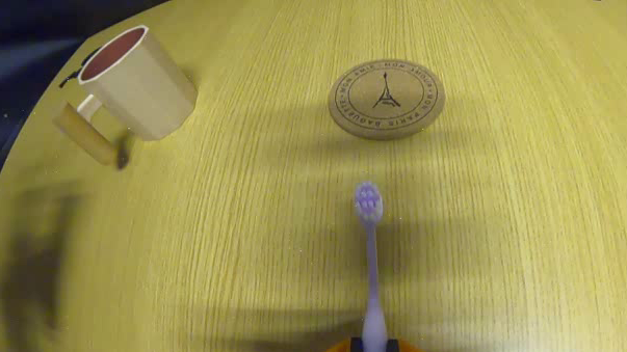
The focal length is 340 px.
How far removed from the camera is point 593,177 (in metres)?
0.172

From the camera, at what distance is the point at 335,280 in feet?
0.621

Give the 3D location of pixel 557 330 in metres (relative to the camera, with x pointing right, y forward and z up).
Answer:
(0.138, 0.134, -0.100)

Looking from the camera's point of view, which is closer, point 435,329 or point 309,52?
point 435,329

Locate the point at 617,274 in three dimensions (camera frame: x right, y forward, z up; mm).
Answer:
(188, 135, -67)

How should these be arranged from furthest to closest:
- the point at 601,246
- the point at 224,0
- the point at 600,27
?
the point at 224,0
the point at 600,27
the point at 601,246

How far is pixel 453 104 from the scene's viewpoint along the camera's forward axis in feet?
0.762

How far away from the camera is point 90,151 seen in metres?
0.252

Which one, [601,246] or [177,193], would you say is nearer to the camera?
[601,246]

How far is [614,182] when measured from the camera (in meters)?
0.165

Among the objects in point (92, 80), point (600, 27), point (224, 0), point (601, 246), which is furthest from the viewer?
point (224, 0)

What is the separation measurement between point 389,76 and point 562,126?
14.5 centimetres

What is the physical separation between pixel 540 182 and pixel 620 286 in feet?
0.325

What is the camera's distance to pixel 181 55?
37.5 cm

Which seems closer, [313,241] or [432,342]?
[432,342]

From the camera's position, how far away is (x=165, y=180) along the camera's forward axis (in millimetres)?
269

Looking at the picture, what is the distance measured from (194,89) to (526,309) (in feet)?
1.135

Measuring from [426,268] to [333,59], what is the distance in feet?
0.723

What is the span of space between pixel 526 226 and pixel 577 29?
0.942 feet

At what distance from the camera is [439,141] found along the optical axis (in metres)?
0.219

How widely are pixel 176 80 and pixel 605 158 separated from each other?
36.1cm

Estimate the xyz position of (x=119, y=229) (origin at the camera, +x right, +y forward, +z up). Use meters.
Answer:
(-0.175, 0.258, -0.049)

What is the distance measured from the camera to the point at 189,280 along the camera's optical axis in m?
0.215
